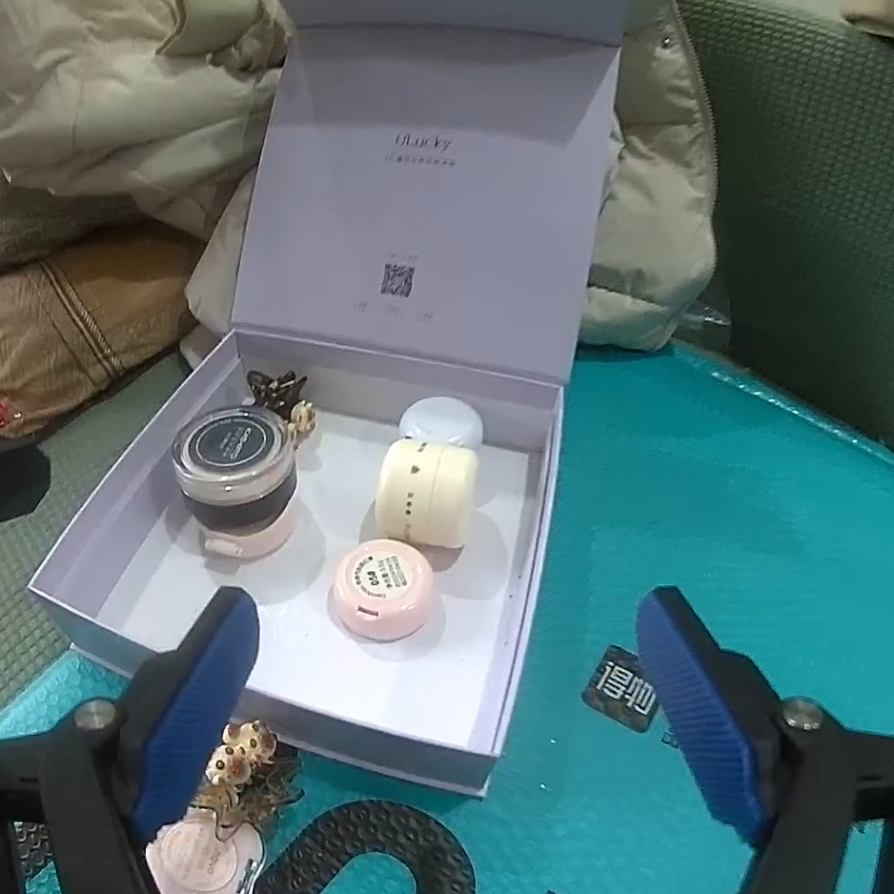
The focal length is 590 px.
> What distance separates the small pink round compact located at <385, 581> from the camera in meters?
Maybe 0.273 m.
> Please work out how wide the small pink round compact located at <385, 581> is. (Unit: meters)
My estimate is 0.051 m.
> How far apart, point to point, are the small pink round compact located at <385, 581> and the lilac box located at <438, 138> in meters?
Around 0.256 m.
